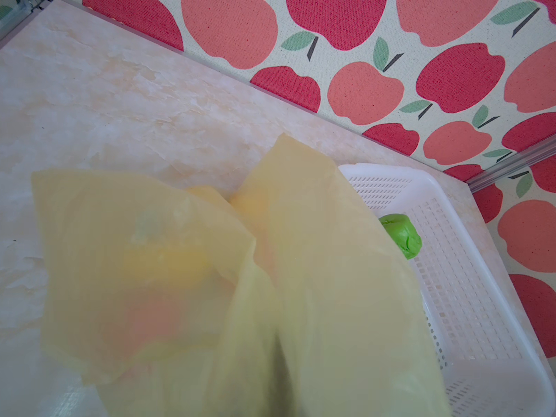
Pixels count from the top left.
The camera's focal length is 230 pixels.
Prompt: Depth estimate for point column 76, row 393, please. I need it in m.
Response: 0.203 meters

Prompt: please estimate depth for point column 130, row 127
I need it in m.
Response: 0.335 meters

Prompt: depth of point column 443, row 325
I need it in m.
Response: 0.456 meters

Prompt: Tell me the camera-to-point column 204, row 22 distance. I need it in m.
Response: 0.441 meters

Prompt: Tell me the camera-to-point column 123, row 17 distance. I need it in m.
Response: 0.429 meters

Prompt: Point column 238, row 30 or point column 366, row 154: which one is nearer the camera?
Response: Point column 238, row 30

